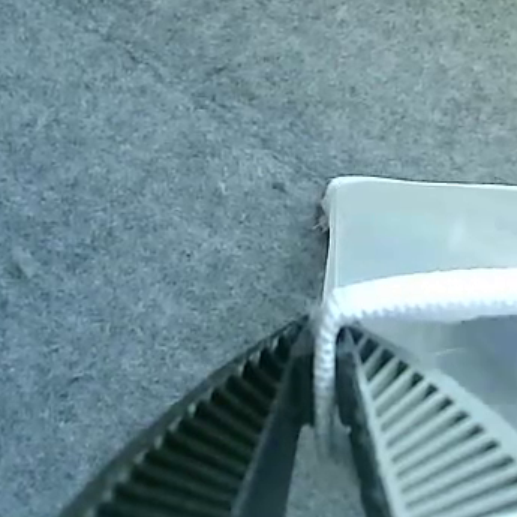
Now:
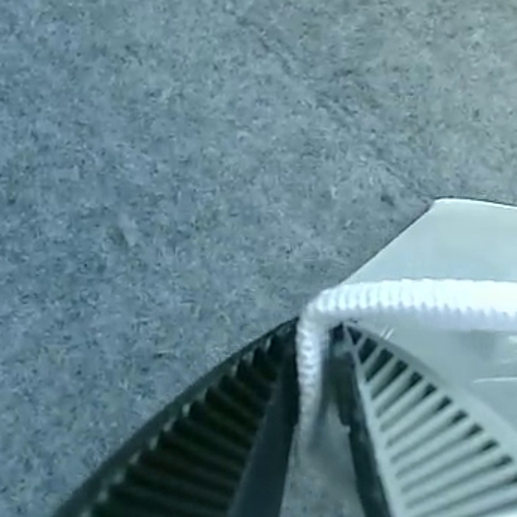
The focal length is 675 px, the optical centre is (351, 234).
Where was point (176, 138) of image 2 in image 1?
[59, 163]
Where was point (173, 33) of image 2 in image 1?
[39, 61]
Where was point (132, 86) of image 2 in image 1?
[6, 120]
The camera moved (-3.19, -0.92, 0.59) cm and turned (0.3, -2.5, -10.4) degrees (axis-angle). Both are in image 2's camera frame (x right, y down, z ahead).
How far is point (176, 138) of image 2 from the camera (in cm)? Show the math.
In image 1: (59, 163)
Lens distortion: small
With the camera's turn undone = (59, 163) rotated by (-0.3, 2.5, 10.4) degrees = (110, 120)
Shift in x = 110 - 176 = -66 px
Pixels from centre = 110 - 351 = -241 px
Depth = (focal length * move right - pixels from centre * move ahead) / shift = (675 * (-3.19) - (-241) * 0.59) / (-66) = (-2153.25 - (-142.19)) / (-66) = -2011.06 / (-66) = 30.5 cm
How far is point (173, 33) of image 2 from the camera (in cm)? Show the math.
In image 1: (39, 61)
Lens distortion: small
With the camera's turn undone = (39, 61) rotated by (-0.3, 2.5, 10.4) degrees = (109, 18)
Shift in x = 109 - 173 = -64 px
Pixels from centre = 109 - 351 = -242 px
Depth = (focal length * move right - pixels from centre * move ahead) / shift = (675 * (-3.19) - (-242) * 0.59) / (-64) = (-2153.25 - (-142.78)) / (-64) = -2010.47 / (-64) = 31.4 cm
